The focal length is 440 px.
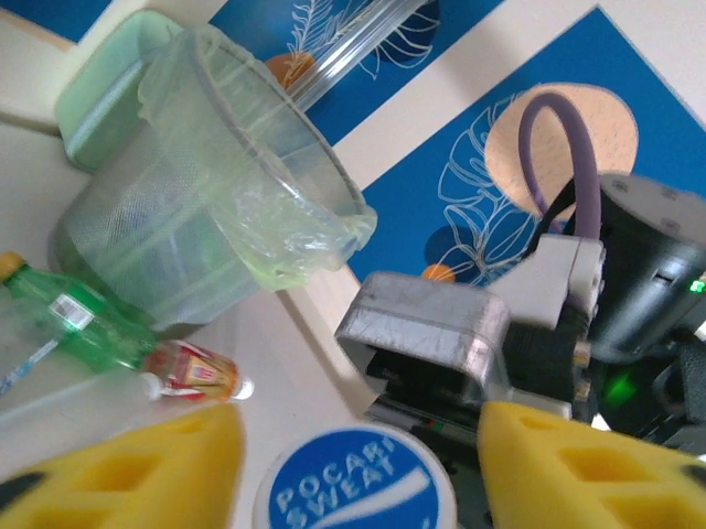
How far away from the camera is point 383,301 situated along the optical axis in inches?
4.42

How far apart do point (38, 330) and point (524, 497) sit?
0.421 meters

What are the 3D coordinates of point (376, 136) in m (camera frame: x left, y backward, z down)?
(-0.045, -0.839, -0.247)

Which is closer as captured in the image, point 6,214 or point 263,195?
point 263,195

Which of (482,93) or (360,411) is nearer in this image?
(482,93)

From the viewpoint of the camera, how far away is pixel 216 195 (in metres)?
0.380

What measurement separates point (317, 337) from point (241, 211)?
1.836ft

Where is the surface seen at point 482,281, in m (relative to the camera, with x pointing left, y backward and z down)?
(-0.233, -0.782, 0.032)

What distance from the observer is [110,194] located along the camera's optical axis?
0.427 m

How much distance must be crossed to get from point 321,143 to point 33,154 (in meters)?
0.365

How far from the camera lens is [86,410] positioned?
352 mm

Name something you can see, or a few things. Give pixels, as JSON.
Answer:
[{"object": "cap", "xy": [353, 496]}]

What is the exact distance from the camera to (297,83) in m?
0.852

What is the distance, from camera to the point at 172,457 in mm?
68

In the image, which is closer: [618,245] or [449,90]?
[618,245]

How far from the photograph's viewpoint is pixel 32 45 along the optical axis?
50.7 centimetres

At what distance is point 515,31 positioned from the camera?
74.5 cm

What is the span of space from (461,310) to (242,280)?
1.257 ft
